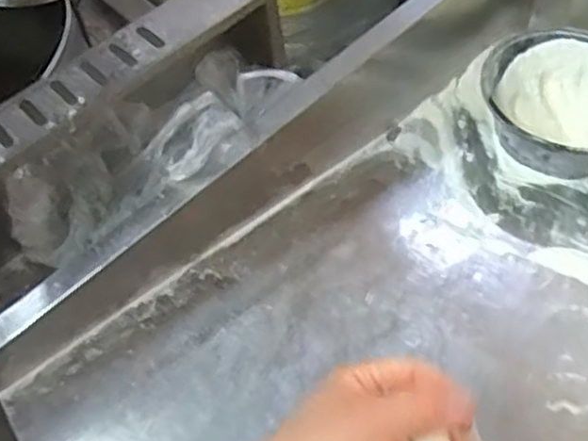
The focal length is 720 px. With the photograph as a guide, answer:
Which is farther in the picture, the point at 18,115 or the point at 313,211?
the point at 313,211

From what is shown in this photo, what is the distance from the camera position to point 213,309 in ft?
2.199

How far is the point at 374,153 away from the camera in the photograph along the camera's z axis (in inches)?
29.88

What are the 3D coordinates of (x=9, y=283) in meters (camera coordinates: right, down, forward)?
(-0.275, 0.058, 0.711)

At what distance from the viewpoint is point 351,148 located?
0.751 meters

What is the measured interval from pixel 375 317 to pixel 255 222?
0.153 m

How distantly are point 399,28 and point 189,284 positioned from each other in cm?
31.3

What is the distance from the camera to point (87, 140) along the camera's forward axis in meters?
0.655

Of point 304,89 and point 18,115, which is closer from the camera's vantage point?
point 18,115

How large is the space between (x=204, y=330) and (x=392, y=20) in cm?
33.4

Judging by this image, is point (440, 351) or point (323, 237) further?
point (323, 237)

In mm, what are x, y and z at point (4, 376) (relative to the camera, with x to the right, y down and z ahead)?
(-250, 131, 646)

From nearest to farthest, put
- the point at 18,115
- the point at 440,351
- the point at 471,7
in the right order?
the point at 18,115 → the point at 440,351 → the point at 471,7

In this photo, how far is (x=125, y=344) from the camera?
670 millimetres

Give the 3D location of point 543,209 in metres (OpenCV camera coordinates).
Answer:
(0.247, -0.013, 0.718)

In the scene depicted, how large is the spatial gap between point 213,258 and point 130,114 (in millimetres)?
161

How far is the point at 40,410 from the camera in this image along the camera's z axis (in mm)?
640

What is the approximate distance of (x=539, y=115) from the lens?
0.750 metres

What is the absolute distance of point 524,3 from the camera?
0.783 m

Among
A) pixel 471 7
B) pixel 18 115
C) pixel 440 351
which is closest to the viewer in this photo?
pixel 18 115

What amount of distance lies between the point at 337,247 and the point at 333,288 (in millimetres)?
47

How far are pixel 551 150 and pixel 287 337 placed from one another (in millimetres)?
304

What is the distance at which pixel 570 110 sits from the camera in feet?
2.435
